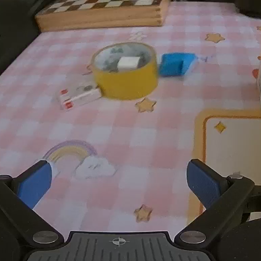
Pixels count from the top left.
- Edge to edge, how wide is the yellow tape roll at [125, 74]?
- 8.5 centimetres
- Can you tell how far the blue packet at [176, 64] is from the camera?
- 33.6 centimetres
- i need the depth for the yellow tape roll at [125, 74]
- 30.6 centimetres
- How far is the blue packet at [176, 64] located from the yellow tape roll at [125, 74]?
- 7.8 centimetres
